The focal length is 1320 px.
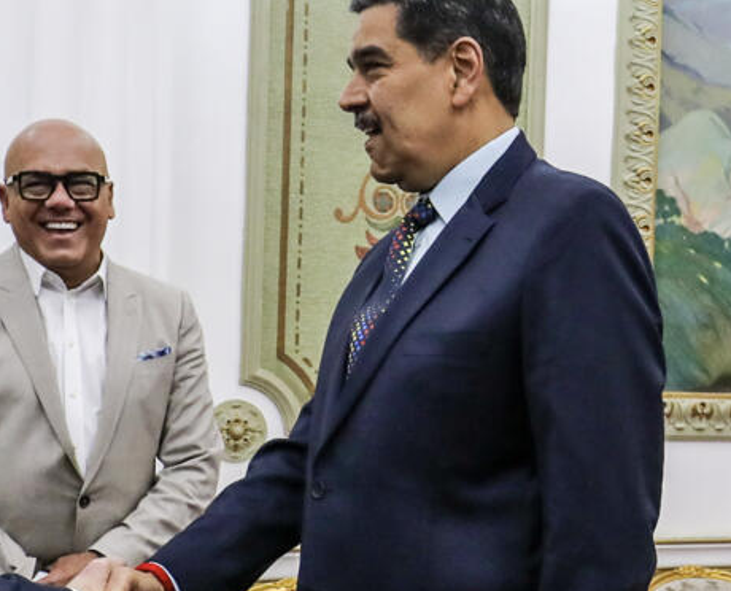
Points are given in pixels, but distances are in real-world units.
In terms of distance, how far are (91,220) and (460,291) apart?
1341 millimetres

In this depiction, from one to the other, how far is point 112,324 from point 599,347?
1515 millimetres

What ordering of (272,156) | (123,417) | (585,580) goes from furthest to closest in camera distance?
(272,156) > (123,417) > (585,580)

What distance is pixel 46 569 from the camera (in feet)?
9.01

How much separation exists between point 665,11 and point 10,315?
8.58 ft

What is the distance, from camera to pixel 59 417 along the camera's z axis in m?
2.78

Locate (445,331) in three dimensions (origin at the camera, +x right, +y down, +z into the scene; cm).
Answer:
(11, 5, 177)

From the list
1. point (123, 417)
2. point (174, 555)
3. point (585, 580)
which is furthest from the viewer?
point (123, 417)

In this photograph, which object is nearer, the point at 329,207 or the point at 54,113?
the point at 54,113

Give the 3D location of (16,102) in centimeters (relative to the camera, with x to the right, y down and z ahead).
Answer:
(-87, -48, 327)

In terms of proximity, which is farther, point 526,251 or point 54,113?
point 54,113

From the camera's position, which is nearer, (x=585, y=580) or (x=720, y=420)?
(x=585, y=580)

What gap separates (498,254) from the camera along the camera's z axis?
1.79 m

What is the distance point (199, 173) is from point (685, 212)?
5.59 ft

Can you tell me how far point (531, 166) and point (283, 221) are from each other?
204 cm

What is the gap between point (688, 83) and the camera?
177 inches

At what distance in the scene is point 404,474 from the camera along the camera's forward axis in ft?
5.79

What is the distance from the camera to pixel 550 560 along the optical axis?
1655 mm

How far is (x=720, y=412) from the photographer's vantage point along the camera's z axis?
177 inches

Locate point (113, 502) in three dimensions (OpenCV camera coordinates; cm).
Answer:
(-54, 45, 281)

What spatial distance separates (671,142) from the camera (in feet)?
14.7

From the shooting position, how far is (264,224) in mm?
3857

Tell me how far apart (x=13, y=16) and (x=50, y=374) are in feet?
3.33
